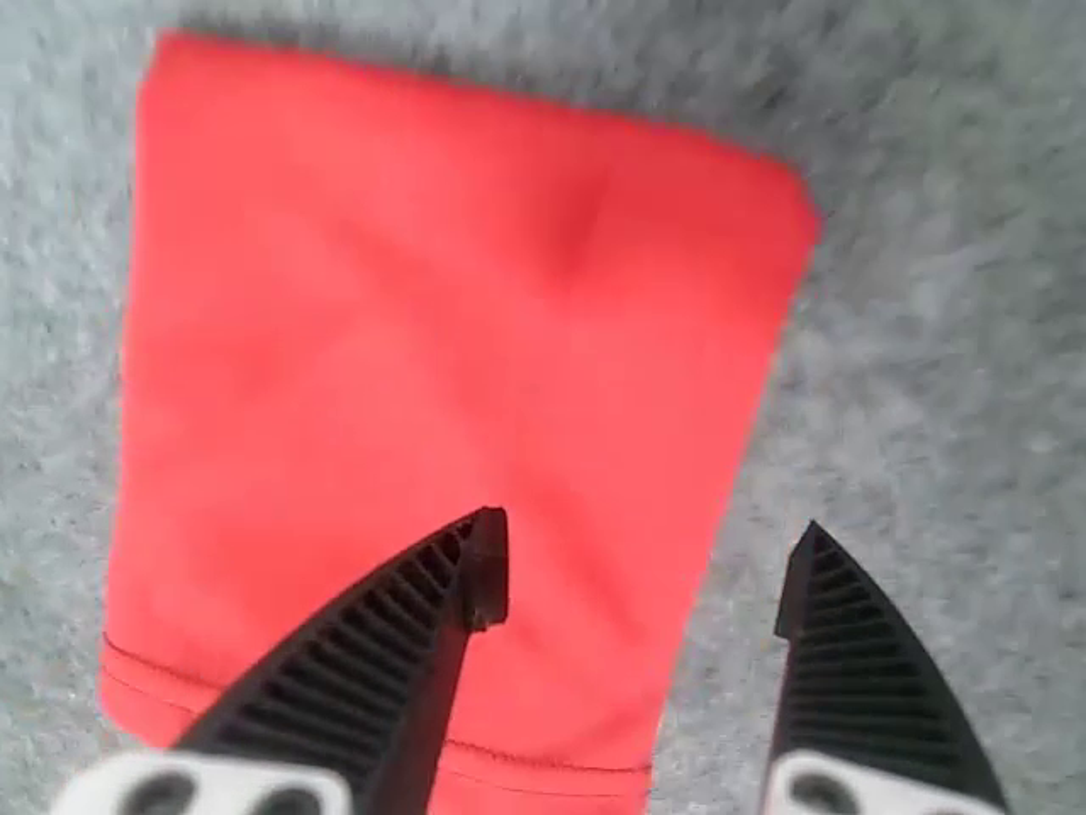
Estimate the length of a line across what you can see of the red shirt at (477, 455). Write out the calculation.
Physical size ≈ 16.3 cm
Edges: (124, 384), (723, 505)
Apparent size = √((723 - 124)² + (505 - 384)²) = 611 px
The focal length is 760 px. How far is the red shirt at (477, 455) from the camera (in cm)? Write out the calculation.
Distance from the camera = focal length × physical size / apparent size = 760 × 16.3 / 611 = 20.3 cm
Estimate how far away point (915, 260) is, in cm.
17.0
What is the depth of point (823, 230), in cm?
17.2
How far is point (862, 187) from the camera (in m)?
0.168
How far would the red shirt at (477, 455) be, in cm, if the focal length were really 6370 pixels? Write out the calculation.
Distance from the camera = focal length × physical size / apparent size = 6370 × 16.3 / 611 = 169.9 cm
